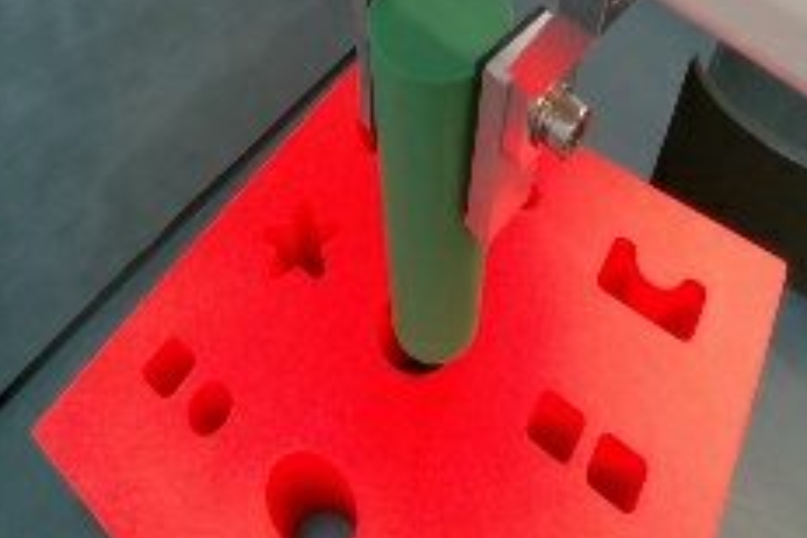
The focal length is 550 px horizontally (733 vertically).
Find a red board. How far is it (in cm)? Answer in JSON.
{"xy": [546, 497], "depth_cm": 19.6}
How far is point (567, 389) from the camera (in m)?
0.21
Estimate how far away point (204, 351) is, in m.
0.23
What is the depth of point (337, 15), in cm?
38.4
